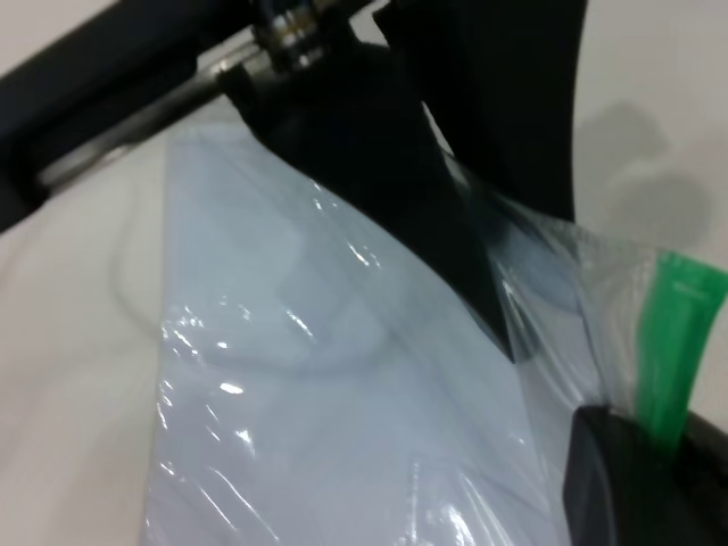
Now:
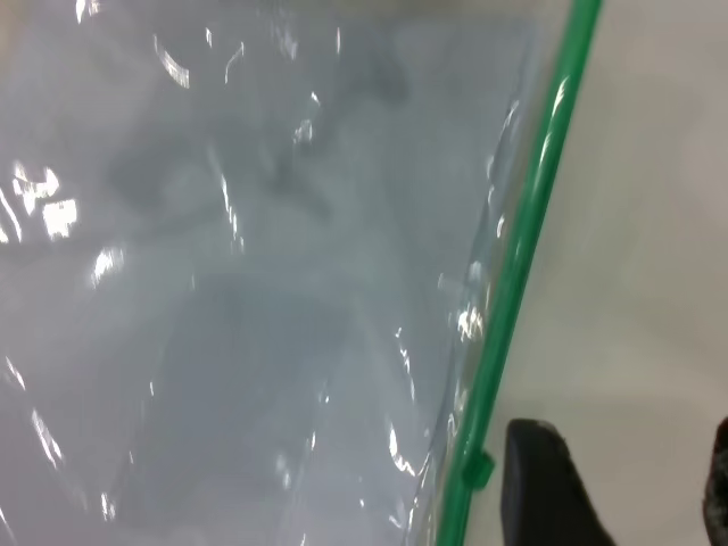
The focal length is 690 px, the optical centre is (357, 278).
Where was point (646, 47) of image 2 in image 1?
out of view
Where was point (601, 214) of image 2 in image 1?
out of view
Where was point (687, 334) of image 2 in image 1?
out of view
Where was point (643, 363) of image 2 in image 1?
out of view
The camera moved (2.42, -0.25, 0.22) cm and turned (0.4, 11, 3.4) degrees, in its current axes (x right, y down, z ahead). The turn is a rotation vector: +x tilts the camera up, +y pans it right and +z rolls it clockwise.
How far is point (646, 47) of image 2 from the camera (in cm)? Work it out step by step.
Same point in image 1: out of view, so can't triangulate
Estimated depth ~ 25.7 cm
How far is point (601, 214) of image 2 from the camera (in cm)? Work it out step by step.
Same point in image 1: out of view, so can't triangulate
Estimated depth ~ 25.0 cm
